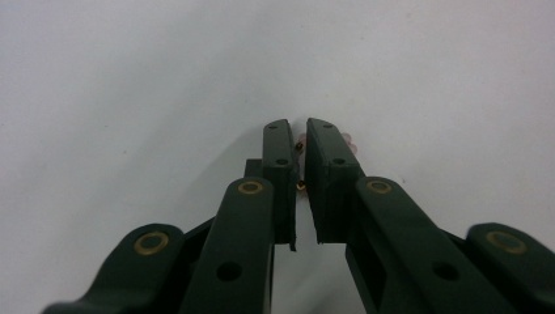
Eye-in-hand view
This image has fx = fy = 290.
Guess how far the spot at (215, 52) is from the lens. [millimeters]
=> 113 mm.
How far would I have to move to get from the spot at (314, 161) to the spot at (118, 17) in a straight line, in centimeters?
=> 9.9 cm.
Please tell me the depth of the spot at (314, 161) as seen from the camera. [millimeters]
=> 89 mm.
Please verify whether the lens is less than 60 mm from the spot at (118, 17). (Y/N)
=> N.
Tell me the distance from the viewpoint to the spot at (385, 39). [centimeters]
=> 11.1 cm.
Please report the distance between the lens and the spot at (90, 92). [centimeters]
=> 11.5 cm.
